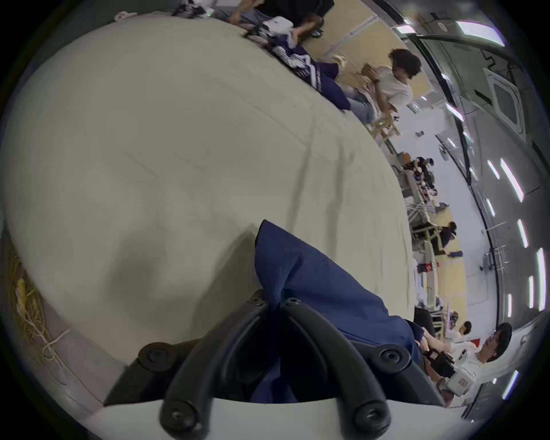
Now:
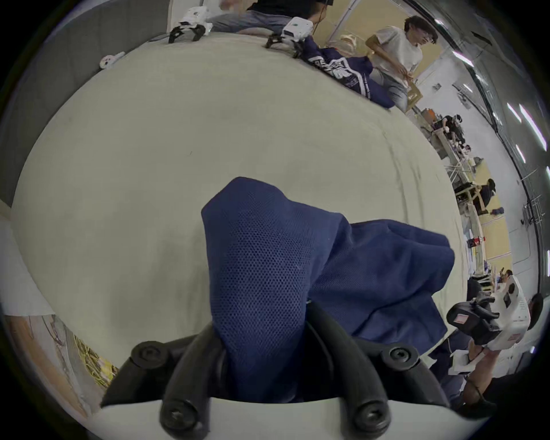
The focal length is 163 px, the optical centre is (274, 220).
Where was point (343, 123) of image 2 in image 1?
[262, 82]
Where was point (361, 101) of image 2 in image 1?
[306, 87]
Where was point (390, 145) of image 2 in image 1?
[318, 118]
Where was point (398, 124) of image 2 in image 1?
[346, 121]
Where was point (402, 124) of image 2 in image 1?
[353, 124]
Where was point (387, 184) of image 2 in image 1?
[288, 128]
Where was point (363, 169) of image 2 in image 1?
[257, 105]
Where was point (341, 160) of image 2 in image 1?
[233, 92]
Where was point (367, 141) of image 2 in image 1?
[284, 100]
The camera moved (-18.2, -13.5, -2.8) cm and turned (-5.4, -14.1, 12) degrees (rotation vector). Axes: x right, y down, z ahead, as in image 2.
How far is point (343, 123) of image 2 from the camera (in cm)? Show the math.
In image 1: (262, 82)
Lens distortion: too large to triangulate
Depth by eye ≈ 29.8 cm
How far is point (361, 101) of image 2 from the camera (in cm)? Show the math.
In image 1: (306, 87)
Lens distortion: too large to triangulate
Depth by eye ≈ 39.8 cm
